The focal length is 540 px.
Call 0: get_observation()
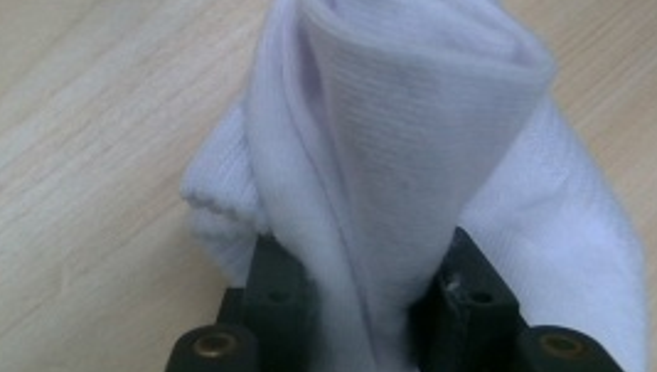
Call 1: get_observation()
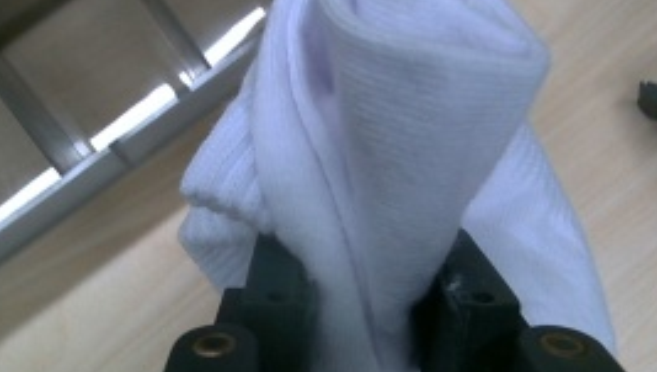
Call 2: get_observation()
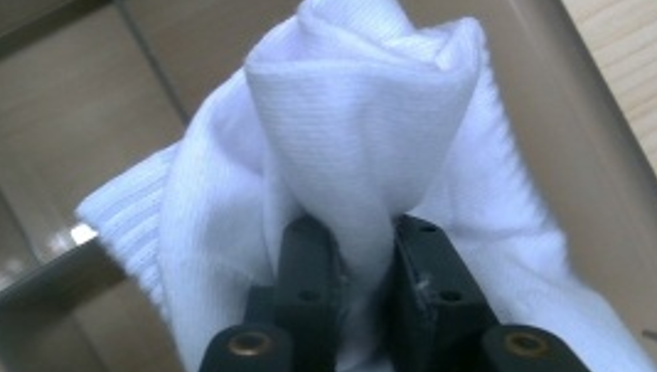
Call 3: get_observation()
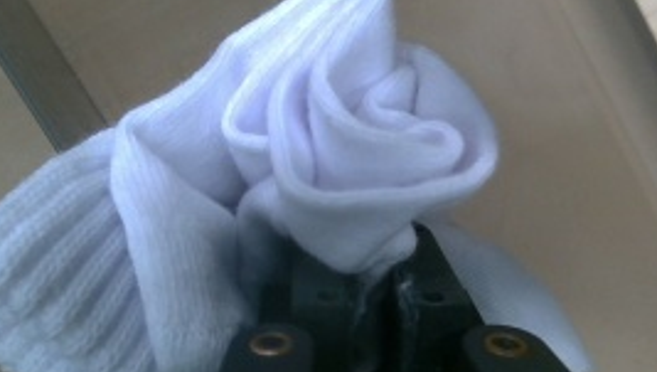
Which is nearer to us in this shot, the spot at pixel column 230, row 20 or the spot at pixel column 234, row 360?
the spot at pixel column 234, row 360
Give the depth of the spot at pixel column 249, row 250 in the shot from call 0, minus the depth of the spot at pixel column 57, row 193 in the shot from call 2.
-6.0 cm
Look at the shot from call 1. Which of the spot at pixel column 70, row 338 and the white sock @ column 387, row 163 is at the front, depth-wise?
the white sock @ column 387, row 163
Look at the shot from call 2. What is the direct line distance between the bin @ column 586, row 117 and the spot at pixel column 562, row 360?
approximately 5.1 cm
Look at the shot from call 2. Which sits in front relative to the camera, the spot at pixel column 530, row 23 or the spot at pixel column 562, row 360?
the spot at pixel column 562, row 360
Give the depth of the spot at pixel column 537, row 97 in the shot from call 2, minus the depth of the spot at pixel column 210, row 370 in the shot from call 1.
4.1 cm
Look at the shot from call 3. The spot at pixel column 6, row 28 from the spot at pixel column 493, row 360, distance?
approximately 12.7 cm
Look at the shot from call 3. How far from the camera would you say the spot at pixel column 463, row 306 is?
approximately 7.5 cm
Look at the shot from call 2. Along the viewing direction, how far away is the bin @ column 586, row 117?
approximately 9.8 cm
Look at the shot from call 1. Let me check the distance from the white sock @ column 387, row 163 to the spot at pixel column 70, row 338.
approximately 18.8 cm
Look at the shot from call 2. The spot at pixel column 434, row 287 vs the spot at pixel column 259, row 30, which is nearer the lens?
the spot at pixel column 434, row 287
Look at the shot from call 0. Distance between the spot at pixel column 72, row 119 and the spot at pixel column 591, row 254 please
approximately 11.0 cm
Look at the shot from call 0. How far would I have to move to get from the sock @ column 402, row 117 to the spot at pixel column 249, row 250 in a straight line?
approximately 3.8 cm
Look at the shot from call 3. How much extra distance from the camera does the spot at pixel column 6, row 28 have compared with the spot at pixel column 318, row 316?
approximately 5.0 cm
